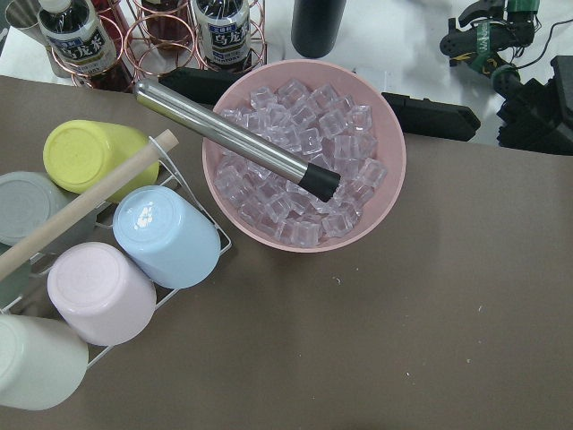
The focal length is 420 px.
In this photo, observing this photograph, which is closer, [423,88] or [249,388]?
[249,388]

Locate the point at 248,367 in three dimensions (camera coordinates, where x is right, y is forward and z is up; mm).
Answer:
(-41, 447, -161)

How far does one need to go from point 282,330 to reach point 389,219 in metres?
0.179

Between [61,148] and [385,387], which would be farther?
[385,387]

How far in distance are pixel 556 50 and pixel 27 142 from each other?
2.609ft

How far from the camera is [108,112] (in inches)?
19.85

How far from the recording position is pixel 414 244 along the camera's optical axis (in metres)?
0.489

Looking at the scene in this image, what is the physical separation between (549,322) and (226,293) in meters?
0.370

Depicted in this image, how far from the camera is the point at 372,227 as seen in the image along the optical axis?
15.45 inches

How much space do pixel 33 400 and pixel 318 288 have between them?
28.3 centimetres

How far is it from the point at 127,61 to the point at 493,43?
1.660 ft

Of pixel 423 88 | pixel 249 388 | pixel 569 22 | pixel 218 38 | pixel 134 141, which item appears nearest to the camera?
pixel 134 141

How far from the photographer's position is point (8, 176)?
312 millimetres

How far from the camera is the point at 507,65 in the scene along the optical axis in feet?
2.004

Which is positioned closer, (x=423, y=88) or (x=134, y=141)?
(x=134, y=141)

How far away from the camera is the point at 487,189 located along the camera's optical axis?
510mm

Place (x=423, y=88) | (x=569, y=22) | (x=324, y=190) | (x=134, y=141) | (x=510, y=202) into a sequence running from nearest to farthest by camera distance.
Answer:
(x=134, y=141) → (x=324, y=190) → (x=510, y=202) → (x=423, y=88) → (x=569, y=22)

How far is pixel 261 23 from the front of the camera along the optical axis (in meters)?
0.617

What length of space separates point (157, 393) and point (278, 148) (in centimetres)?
28.4

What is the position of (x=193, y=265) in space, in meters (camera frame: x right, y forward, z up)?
(-0.079, 0.353, -0.041)

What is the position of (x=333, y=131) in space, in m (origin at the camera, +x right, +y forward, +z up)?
(0.050, 0.447, 0.093)

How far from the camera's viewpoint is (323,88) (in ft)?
1.467

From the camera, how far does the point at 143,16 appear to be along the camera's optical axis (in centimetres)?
56.0
